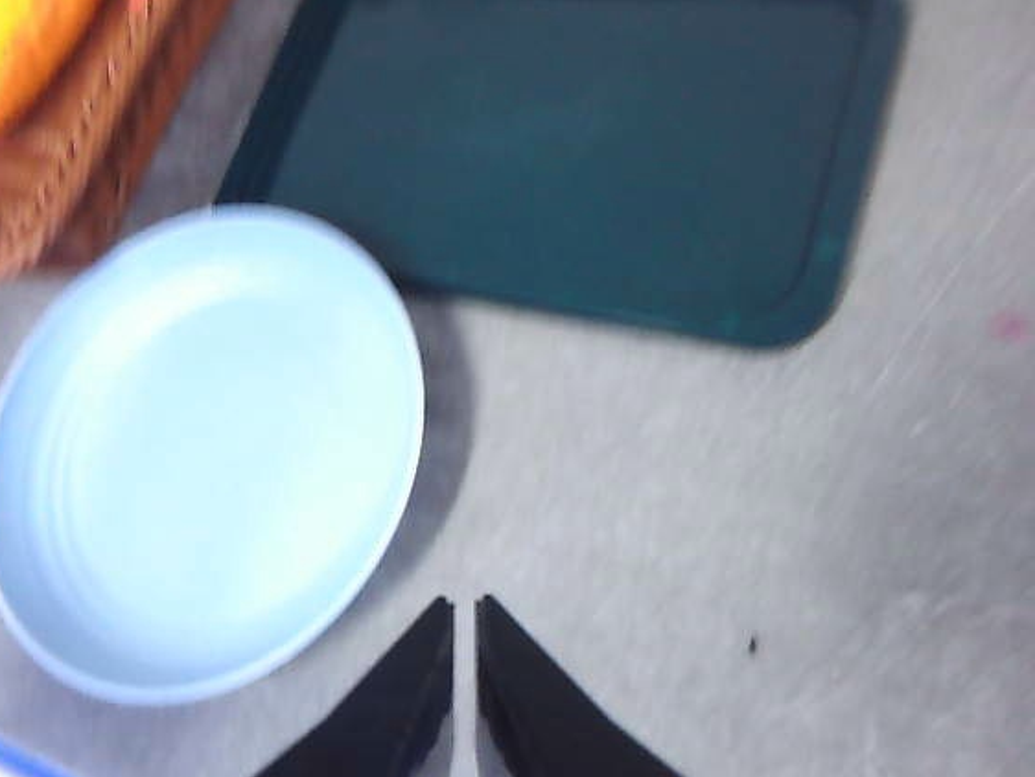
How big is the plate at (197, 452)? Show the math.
Actual size ≈ 19.7 cm
Edges: (75, 688), (322, 223)
Size in the image = √((322 - 75)² + (688 - 223)²) = 527 px
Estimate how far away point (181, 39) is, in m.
0.382
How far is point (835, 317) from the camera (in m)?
0.284
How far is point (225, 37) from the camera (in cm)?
42.3
